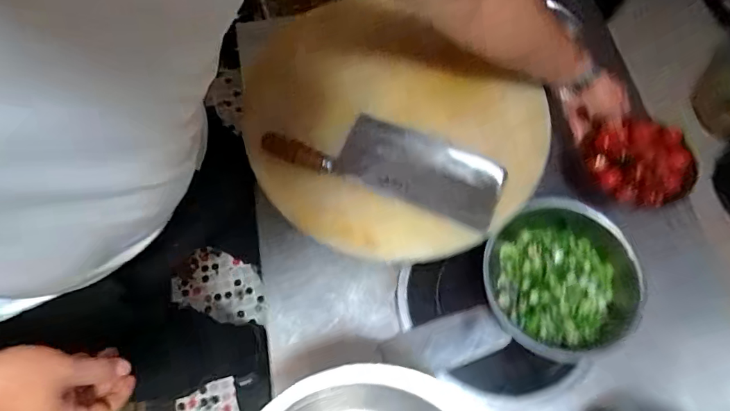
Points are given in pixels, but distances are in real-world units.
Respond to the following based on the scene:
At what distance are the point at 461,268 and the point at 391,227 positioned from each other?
0.647 feet

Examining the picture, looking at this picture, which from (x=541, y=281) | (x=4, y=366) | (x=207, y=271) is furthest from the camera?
(x=207, y=271)

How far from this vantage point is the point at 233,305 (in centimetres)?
152.1

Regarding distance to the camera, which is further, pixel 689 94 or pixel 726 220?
pixel 689 94

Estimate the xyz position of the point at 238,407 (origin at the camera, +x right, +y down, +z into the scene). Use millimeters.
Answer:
(-383, 612, 1393)

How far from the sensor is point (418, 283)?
78.1cm

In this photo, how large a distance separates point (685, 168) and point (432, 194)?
0.42 m

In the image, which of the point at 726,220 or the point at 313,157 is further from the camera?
the point at 726,220

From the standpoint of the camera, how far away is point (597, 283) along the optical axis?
70.1cm

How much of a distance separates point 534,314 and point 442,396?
0.34 meters

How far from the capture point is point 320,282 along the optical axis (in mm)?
733

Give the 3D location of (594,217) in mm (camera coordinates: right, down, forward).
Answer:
(361, 19, 725)

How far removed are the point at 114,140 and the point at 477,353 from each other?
0.58 metres

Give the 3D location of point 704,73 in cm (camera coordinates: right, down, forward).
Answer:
(144.1, -56.1, 195.4)

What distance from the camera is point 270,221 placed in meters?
0.75

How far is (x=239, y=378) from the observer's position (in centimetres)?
138.2

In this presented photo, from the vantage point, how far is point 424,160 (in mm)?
669

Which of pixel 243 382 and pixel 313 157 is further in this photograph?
pixel 243 382

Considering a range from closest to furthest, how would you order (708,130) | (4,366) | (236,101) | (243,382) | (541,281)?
(4,366)
(541,281)
(236,101)
(243,382)
(708,130)

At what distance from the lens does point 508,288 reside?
73.4 cm

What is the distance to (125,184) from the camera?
34.9cm

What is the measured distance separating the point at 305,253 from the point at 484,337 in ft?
1.00

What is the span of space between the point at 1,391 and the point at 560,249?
2.318 ft
